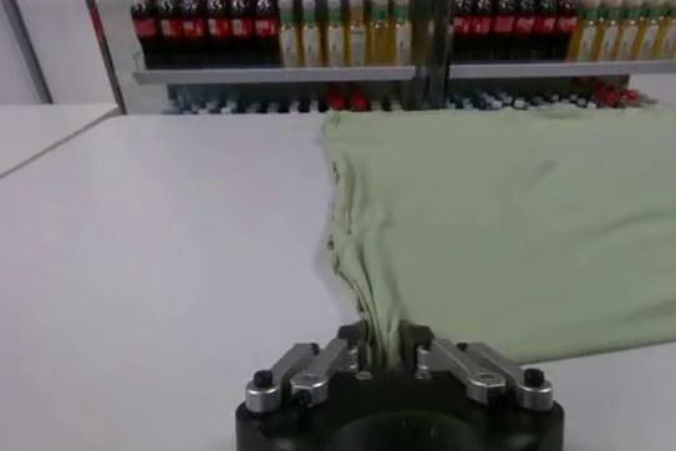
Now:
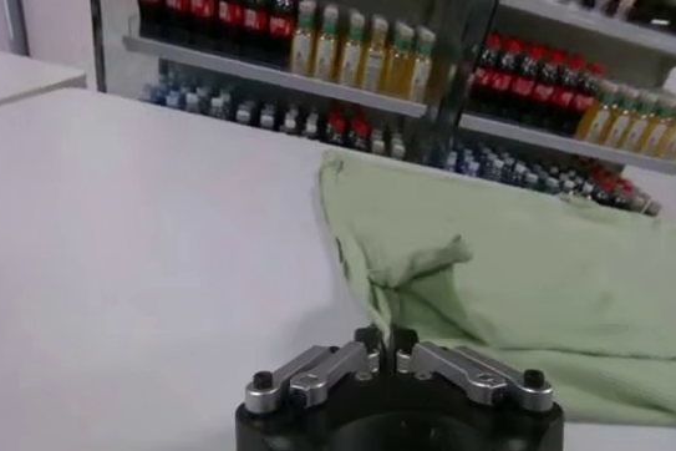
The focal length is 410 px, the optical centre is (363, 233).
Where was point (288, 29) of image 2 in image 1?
[273, 28]
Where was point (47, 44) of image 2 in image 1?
[69, 94]
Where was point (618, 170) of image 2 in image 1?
[621, 83]
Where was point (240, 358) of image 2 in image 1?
[280, 249]
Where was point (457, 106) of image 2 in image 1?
[444, 59]
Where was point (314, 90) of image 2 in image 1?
[309, 78]
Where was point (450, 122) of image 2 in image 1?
[440, 76]
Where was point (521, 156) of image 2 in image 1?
[519, 93]
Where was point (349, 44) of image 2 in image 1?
[331, 27]
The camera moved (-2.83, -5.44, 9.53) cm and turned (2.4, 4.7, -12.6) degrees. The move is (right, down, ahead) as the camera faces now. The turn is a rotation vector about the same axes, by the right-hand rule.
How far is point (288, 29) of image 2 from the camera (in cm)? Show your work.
Match in image 1: (273, 28)
Lens distortion: small
Without the rotation = (273, 28) rotated by (-2.4, -4.7, 12.6) degrees = (285, 28)
Disparity in x = 285 - 288 = -3 px, too small to triangulate
Depth by eye ≈ 115.5 cm
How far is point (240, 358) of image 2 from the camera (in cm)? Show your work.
Match in image 1: (280, 249)
Lens distortion: small
Without the rotation = (280, 249) rotated by (-2.4, -4.7, 12.6) degrees = (241, 244)
Disparity in y = 244 - 358 = -114 px
Pixels from centre = 244 - 233 = 11 px
Depth = (focal length * move down - pixels from centre * move ahead) / disparity = (410 * (-5.44) - 11 * 9.53) / (-114) = (-2230.4 - 104.83) / (-114) = -2335.23 / (-114) = 20.5 cm
